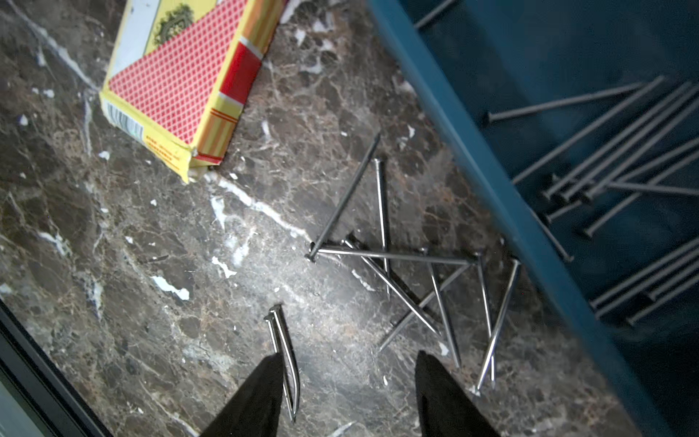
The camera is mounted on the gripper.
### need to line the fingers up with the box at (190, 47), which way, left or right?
left

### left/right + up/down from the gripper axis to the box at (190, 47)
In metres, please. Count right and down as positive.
(-0.080, -0.107)

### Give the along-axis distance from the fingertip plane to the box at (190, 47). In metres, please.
0.084

